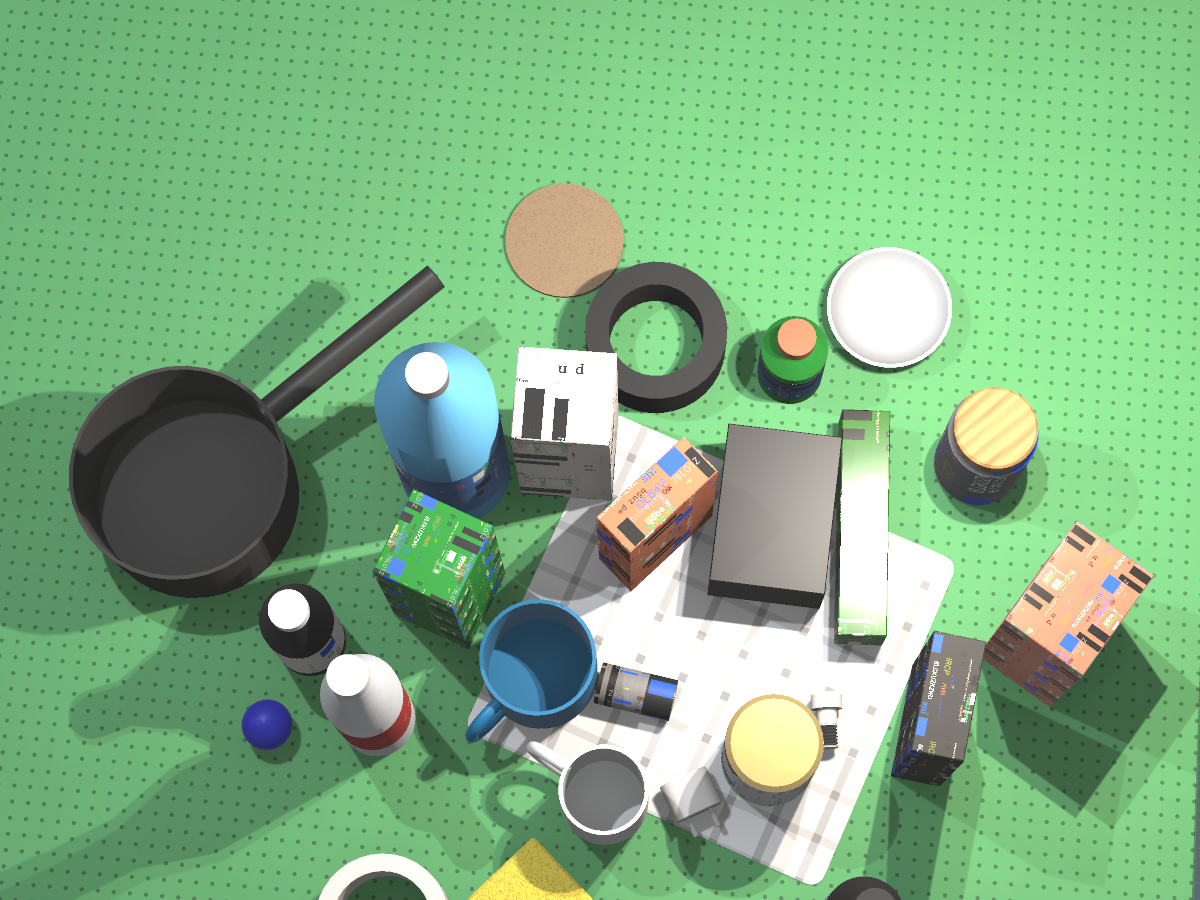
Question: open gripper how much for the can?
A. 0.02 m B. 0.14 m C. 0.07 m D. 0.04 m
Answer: C

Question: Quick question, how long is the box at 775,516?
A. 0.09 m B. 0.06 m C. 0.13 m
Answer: C

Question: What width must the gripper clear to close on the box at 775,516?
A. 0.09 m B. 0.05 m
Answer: A

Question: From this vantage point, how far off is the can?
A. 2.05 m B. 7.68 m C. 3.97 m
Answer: A

